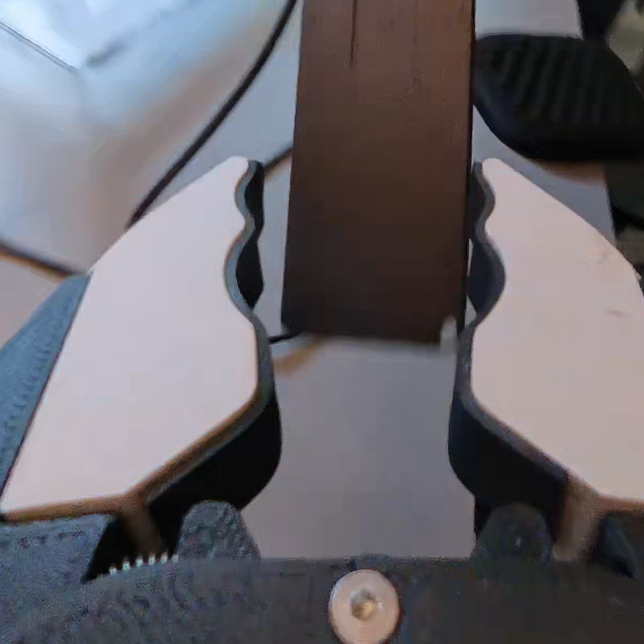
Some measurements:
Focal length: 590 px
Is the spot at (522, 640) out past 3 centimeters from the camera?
Yes

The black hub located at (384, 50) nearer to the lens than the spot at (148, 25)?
Yes

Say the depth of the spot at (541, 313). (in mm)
Close to 84 millimeters.

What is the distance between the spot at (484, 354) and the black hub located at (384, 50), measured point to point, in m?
Estimated: 0.091 meters.

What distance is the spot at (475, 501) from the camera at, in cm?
About 28.9 centimeters.

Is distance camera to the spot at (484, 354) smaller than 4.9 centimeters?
No

